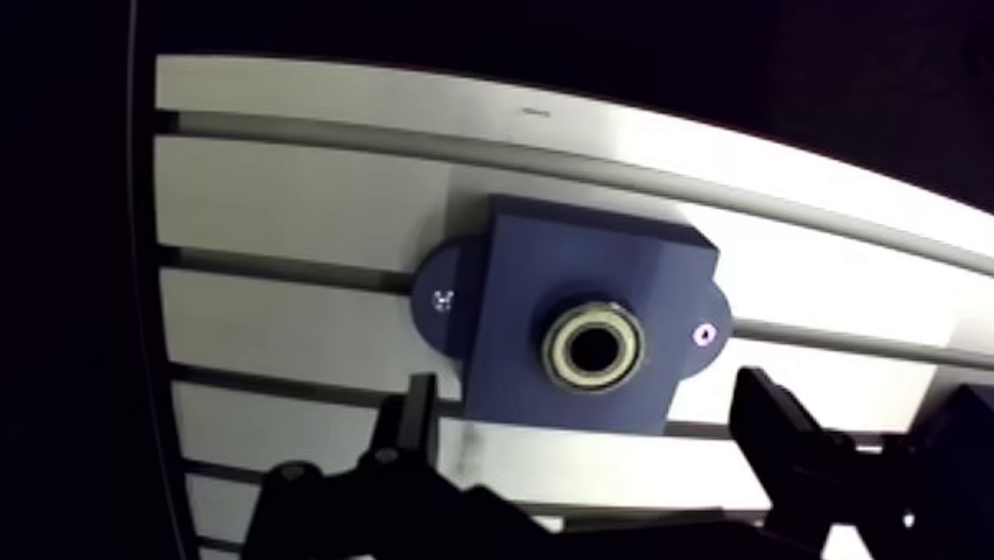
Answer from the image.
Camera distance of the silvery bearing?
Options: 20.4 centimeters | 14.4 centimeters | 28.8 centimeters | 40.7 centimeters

20.4 centimeters

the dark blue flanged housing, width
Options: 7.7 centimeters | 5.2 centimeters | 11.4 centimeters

7.7 centimeters

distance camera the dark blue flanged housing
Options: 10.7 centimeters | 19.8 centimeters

19.8 centimeters

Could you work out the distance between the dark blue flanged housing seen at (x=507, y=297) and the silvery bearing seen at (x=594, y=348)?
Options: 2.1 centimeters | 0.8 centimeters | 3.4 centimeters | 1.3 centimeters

3.4 centimeters

